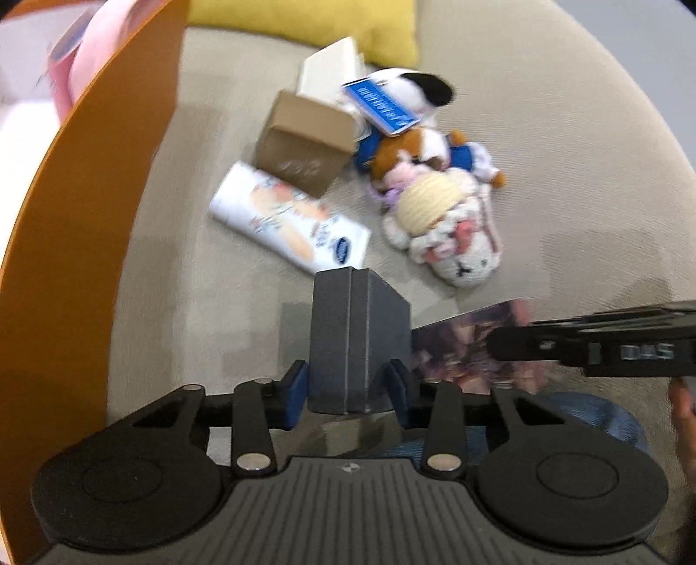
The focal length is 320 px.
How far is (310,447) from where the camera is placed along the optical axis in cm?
17.5

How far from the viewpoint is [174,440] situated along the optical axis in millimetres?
60

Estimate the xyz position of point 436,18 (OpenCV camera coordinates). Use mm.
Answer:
(127, -410, 371)

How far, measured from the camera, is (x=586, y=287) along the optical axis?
0.227 metres

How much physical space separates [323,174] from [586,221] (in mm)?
225

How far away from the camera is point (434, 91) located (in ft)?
0.861

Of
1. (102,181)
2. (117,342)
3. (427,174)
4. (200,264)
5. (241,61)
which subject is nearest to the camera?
(102,181)

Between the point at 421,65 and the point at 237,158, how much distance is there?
321mm

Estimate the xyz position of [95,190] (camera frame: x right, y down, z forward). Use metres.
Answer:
(-0.112, -0.041, 0.105)

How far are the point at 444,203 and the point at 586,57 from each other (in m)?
0.278

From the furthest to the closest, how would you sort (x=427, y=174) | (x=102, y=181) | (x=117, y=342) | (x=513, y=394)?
(x=427, y=174) > (x=117, y=342) > (x=102, y=181) > (x=513, y=394)

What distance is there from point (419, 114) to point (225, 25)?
0.873ft

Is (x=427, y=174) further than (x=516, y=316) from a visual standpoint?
Yes

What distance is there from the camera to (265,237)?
0.182 meters

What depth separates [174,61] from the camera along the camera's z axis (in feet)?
0.532

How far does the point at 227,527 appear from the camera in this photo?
0.126 ft

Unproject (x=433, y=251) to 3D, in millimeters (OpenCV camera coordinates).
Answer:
(55, -23, 226)

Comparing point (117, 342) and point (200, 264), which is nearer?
point (117, 342)

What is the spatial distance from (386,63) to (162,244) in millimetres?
382

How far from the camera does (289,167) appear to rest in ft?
0.656

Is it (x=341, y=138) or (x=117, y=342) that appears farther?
(x=341, y=138)

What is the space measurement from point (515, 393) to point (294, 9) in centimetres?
42.7

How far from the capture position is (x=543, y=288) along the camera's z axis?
252 mm
